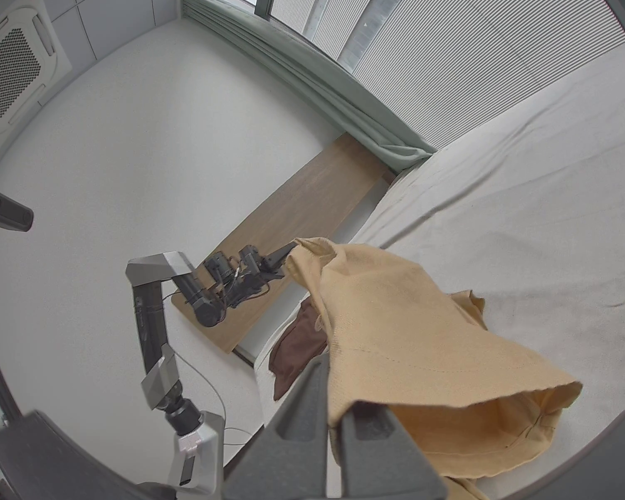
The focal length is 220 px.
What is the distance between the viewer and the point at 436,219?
546mm

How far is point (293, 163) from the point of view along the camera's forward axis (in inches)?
49.95

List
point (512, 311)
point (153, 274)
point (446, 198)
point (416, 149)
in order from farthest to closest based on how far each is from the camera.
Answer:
point (416, 149)
point (446, 198)
point (153, 274)
point (512, 311)

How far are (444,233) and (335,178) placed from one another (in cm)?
91.2

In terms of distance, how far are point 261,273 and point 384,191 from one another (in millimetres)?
1232

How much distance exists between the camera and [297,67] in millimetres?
1120

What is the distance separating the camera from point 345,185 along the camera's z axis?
1.279 metres

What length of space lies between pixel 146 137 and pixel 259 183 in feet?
2.677

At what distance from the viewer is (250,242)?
108.0 centimetres

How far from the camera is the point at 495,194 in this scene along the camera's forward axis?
0.380 m

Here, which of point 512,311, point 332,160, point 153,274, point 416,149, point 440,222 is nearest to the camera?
point 512,311

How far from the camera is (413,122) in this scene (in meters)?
1.065

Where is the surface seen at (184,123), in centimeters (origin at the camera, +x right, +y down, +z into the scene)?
(-82.4, -78.6, 113.3)

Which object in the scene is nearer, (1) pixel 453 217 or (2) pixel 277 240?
(1) pixel 453 217

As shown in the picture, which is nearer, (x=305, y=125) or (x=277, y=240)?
(x=277, y=240)

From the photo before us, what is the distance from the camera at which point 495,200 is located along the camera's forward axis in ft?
1.212

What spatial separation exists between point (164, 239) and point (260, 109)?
100.4cm

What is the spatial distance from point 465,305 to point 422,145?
46.25 inches

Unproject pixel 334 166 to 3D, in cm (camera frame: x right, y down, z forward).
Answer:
(13.2, -52.2, 128.0)

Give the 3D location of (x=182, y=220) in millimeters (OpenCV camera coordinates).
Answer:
(-706, -156, 1070)

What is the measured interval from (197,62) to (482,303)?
6.861 ft

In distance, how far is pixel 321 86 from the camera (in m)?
1.132

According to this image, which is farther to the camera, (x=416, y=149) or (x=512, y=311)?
(x=416, y=149)
